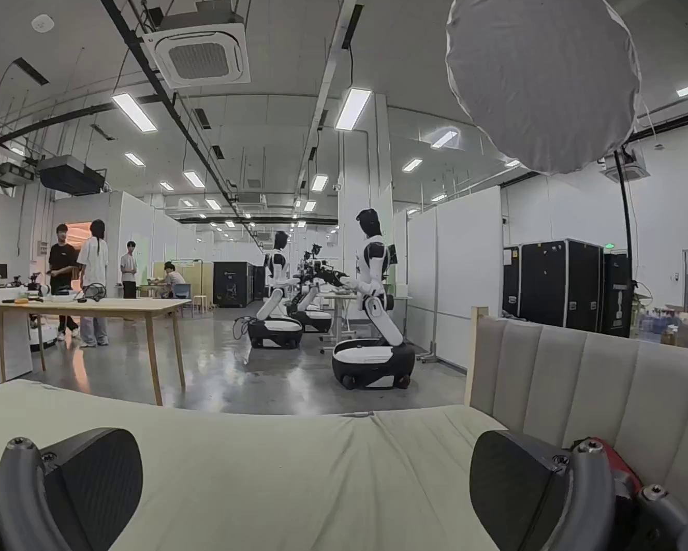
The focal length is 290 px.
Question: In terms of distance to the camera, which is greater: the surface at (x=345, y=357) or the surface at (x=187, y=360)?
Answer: The surface at (x=187, y=360)

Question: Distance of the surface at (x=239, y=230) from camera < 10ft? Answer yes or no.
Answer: No

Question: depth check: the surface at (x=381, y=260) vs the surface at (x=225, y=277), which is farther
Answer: The surface at (x=225, y=277)

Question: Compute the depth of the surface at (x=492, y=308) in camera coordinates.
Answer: Roughly 8ft

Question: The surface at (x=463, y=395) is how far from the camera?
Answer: Roughly 7ft

